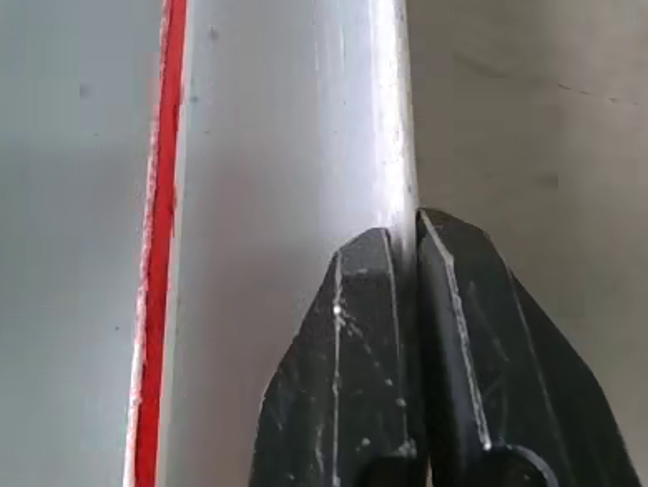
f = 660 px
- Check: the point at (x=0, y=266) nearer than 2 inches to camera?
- no
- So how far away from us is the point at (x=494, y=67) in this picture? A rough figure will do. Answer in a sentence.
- Along the camera's viewing axis, the point at (x=494, y=67) is 5 inches out.
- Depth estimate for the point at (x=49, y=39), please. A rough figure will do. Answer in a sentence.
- The point at (x=49, y=39) is at a depth of 5 inches.
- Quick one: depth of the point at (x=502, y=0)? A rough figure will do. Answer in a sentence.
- The range from the camera to the point at (x=502, y=0) is 5 inches.
